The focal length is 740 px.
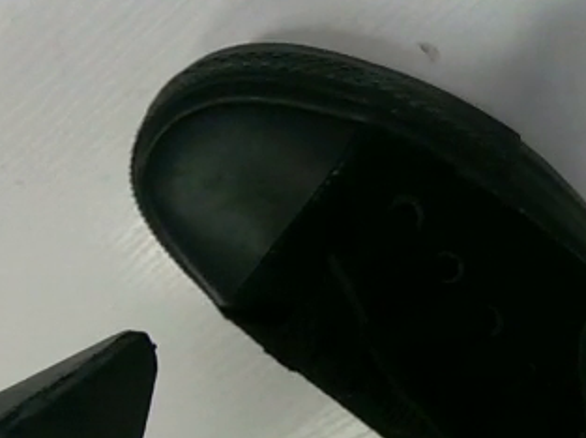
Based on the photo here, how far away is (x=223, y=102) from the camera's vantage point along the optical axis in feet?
0.619

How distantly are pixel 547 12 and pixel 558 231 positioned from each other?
6.4 centimetres

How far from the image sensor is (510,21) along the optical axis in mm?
196

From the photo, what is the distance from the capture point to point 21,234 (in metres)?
0.268

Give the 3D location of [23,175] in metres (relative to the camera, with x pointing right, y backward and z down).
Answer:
(-0.089, -0.261, -0.014)

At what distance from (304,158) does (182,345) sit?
10.5 centimetres

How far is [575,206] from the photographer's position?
192mm

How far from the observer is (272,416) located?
0.256 metres

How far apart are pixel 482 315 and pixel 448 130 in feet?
0.150

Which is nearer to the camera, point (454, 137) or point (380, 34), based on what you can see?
point (454, 137)

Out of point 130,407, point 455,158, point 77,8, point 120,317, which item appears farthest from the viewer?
point 120,317

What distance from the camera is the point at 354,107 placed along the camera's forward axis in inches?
6.92

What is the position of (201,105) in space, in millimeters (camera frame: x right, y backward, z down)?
(-22, -191, -28)

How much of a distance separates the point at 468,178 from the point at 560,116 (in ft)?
0.156

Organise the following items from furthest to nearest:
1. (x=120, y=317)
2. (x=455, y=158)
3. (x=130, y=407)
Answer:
(x=120, y=317) > (x=455, y=158) > (x=130, y=407)

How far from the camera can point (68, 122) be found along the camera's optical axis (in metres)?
0.250

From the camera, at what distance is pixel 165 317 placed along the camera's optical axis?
259 millimetres

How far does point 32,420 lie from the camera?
0.104m

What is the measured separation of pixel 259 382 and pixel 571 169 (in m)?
0.125

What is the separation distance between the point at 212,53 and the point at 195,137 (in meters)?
0.038

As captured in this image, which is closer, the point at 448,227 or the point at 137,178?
the point at 448,227

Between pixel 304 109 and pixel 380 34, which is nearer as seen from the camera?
pixel 304 109

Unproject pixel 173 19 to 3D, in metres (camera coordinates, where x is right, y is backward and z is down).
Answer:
(-0.035, -0.228, -0.059)
